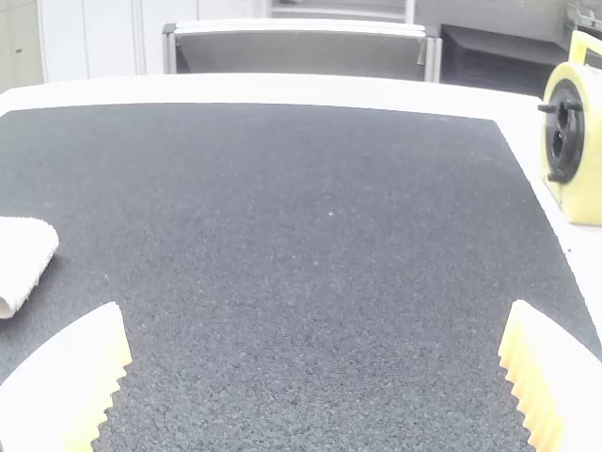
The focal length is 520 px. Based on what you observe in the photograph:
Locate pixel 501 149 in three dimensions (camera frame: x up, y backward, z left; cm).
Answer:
(12.8, -71.7, -28.9)

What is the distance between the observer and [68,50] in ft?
12.114

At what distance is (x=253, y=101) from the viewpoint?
2.901ft

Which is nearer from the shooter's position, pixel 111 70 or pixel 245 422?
pixel 245 422

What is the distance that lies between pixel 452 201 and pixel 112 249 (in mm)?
370

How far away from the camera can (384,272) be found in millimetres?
453

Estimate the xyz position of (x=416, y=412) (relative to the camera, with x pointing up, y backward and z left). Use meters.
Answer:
(-0.116, -0.318, -0.071)

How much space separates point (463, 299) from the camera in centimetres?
42.0

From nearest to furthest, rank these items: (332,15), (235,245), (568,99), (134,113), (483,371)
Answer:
1. (483,371)
2. (235,245)
3. (568,99)
4. (134,113)
5. (332,15)

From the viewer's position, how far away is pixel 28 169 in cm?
64.8

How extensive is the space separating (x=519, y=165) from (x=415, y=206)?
222mm

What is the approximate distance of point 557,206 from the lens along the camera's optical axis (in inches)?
23.71

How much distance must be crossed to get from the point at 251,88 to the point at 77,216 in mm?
537

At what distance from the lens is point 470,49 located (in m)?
2.837

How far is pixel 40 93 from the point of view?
3.464 ft

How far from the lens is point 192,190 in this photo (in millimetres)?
583

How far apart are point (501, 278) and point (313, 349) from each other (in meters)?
0.193

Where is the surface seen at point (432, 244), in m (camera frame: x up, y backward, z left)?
(-0.008, -0.494, -0.121)

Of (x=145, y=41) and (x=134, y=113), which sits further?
(x=145, y=41)

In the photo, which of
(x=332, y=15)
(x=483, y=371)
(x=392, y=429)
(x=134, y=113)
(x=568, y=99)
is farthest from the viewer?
(x=332, y=15)

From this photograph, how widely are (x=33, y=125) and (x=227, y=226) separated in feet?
1.841

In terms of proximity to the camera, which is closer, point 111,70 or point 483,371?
point 483,371

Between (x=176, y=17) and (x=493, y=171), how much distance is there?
11.301ft
